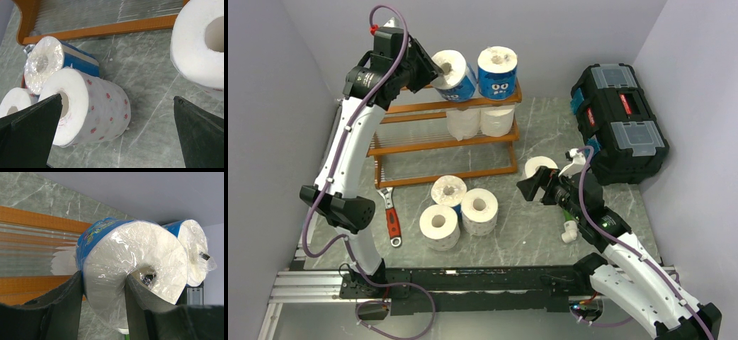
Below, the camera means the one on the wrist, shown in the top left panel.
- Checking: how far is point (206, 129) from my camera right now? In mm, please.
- About 86 mm
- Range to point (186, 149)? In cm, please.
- About 11.5 cm
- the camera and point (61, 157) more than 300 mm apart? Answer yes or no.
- Yes
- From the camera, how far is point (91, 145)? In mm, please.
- About 386 mm
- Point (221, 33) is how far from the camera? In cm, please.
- About 19.3 cm
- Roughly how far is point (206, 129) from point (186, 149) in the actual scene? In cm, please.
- About 3.5 cm
